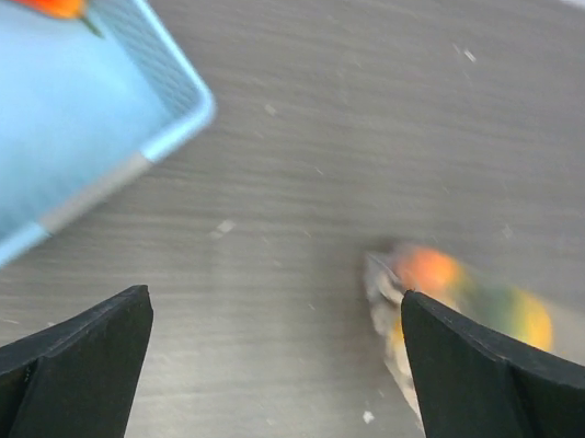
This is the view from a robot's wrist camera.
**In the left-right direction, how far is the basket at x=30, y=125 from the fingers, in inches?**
7.9 in left, more or less.

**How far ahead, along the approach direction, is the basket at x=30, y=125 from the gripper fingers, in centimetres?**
20.8 cm ahead.

